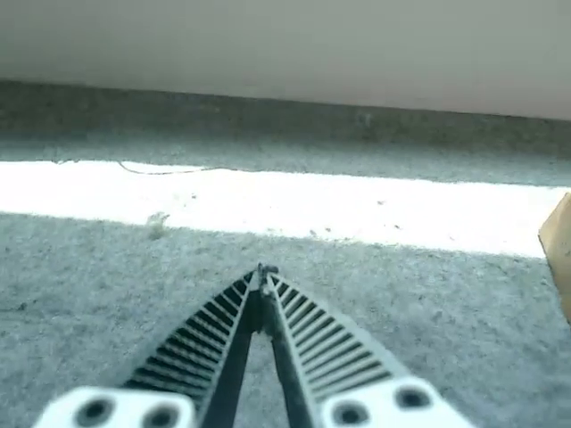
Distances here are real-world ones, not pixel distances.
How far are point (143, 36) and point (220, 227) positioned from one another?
0.801ft

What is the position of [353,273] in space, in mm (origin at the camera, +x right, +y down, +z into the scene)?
(49, 43, 288)

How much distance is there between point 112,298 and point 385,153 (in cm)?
28.2

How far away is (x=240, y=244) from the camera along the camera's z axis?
298 mm

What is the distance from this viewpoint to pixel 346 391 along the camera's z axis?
0.077 metres

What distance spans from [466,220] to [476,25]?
0.221 meters

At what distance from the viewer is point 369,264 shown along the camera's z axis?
0.970 ft

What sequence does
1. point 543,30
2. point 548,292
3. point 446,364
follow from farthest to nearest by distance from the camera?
1. point 543,30
2. point 548,292
3. point 446,364

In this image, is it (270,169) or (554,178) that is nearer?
(270,169)

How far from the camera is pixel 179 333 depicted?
9.6 cm

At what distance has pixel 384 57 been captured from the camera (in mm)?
440

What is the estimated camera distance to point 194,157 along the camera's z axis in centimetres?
37.2

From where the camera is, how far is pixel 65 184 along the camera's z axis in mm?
329

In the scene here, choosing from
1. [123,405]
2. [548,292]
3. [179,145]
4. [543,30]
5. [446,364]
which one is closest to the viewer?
[123,405]

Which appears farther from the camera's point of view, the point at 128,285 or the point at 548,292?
the point at 548,292

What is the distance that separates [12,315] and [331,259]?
206mm

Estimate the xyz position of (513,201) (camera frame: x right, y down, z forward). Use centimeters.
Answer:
(20.7, -1.1, 36.7)

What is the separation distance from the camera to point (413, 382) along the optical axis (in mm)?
76

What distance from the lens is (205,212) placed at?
31.9 centimetres

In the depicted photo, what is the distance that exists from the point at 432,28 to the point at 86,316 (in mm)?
413

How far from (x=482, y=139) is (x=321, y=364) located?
0.428m

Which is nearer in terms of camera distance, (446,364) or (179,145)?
(446,364)

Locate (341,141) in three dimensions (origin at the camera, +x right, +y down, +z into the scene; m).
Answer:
(0.058, -0.074, 0.414)
